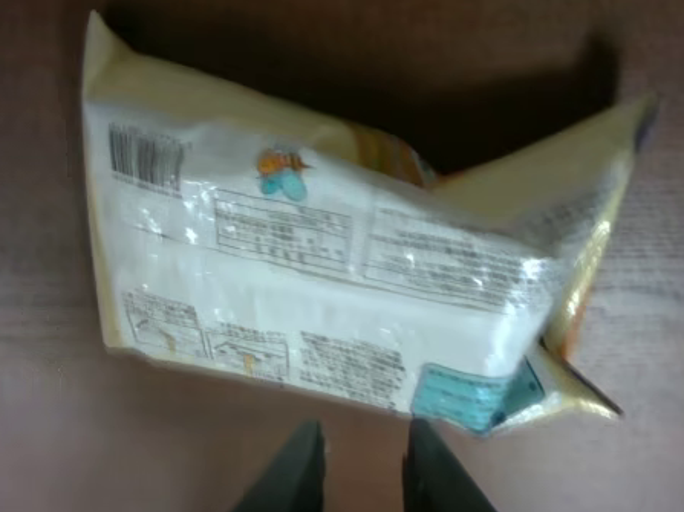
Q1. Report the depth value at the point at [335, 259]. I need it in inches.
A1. roughly 5.9in

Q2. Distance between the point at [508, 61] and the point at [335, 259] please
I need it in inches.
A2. roughly 3.6in

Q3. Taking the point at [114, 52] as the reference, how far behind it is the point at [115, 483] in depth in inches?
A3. roughly 5.0in

